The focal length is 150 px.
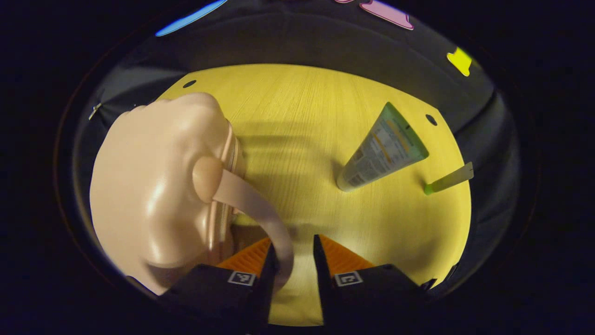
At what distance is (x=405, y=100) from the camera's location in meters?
0.321

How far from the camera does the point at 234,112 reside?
0.269 meters

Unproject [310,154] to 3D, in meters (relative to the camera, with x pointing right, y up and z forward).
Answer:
(0.022, 0.028, 0.234)

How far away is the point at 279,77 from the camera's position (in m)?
0.334

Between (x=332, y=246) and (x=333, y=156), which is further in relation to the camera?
(x=333, y=156)

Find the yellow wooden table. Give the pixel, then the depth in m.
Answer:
[297, 120], 0.262 m

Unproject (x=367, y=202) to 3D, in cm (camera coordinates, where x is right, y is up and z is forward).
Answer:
(10.7, -5.6, 20.3)

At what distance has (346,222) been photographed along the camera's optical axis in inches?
7.49

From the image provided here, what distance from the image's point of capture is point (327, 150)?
0.238 m

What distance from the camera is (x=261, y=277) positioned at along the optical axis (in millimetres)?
60

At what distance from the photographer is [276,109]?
0.896ft

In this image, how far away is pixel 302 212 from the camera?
0.638ft

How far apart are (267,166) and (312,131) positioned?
104 millimetres

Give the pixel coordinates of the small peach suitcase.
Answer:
(154, 186)

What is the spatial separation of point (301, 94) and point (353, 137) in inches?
6.44

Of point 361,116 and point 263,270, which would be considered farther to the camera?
point 361,116

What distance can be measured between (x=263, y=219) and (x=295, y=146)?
157 millimetres

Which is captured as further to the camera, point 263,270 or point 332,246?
point 332,246

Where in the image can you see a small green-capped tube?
(448, 180)

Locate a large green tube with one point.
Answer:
(383, 149)

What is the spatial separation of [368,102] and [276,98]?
0.217 metres
